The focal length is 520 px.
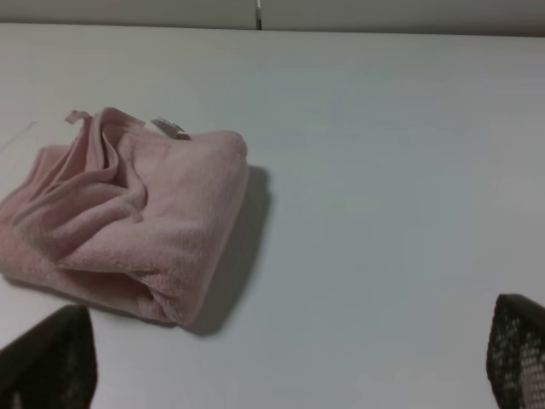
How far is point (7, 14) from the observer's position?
675 millimetres

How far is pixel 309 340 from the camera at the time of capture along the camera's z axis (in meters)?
0.392

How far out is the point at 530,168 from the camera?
0.510 metres

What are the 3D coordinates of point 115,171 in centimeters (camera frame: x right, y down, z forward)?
(-13.1, -2.7, 43.0)

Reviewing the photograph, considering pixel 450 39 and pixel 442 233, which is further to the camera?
pixel 450 39

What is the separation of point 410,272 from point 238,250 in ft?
0.475

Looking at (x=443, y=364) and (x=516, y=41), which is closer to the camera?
(x=443, y=364)

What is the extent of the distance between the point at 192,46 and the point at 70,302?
1.191ft

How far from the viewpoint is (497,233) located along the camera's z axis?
0.456m

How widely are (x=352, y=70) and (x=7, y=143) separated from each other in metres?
0.387

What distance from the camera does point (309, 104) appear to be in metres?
0.573

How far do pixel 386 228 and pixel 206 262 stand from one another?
16.3 cm

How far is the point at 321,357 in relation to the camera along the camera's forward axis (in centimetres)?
38.4

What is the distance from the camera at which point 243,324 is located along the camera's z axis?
40.1 cm

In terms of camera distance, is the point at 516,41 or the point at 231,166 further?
the point at 516,41

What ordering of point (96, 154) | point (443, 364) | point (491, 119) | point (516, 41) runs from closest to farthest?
point (443, 364) → point (96, 154) → point (491, 119) → point (516, 41)

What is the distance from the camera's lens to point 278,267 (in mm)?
433

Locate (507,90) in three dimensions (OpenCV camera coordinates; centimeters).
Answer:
(26.2, -12.8, 58.8)

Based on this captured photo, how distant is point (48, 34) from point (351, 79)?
1.283 ft

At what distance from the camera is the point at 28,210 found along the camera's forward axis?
37.6 cm

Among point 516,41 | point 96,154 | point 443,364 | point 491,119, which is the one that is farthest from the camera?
point 516,41

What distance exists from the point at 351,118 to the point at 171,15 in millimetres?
277

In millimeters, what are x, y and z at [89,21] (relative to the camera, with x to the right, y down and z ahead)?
(-238, -236, 676)
